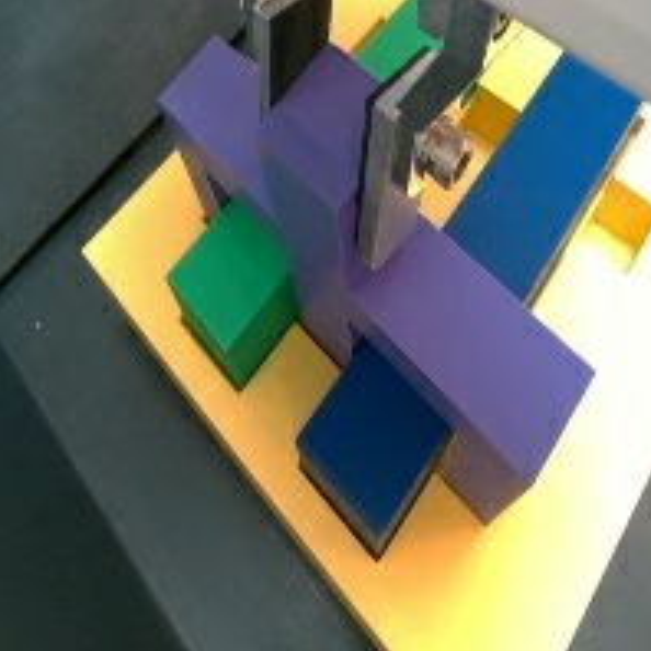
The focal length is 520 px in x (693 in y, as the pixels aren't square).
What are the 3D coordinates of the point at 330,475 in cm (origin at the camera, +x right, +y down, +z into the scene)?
(0.1, 3.6, 16.8)

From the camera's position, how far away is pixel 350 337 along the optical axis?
18.2 cm

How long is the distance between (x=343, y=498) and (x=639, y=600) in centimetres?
14.6

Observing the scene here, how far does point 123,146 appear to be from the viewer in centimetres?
32.1

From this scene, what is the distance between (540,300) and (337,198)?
122 millimetres

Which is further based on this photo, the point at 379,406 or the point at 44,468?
the point at 44,468

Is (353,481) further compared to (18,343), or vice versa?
(18,343)

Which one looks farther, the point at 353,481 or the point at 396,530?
the point at 396,530

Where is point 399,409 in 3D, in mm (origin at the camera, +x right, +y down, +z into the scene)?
(24, 21, 173)

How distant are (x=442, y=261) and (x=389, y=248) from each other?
21mm

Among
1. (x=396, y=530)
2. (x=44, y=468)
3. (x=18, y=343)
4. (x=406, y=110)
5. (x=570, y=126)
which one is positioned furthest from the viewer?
(x=18, y=343)

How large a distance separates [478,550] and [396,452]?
0.151ft

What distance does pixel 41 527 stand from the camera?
210 mm

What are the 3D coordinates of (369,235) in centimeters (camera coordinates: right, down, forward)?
(1.2, -1.8, 13.8)

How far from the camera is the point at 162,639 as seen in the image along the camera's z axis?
0.223 m

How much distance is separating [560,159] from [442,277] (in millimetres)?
89

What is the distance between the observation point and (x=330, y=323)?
19.1cm

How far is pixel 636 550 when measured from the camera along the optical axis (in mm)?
233

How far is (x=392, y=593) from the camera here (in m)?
0.183

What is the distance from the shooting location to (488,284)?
0.154 metres

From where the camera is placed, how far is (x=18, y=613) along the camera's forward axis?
17.2 centimetres

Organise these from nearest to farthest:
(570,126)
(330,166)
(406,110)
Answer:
1. (406,110)
2. (330,166)
3. (570,126)

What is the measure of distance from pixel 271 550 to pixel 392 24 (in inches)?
7.60
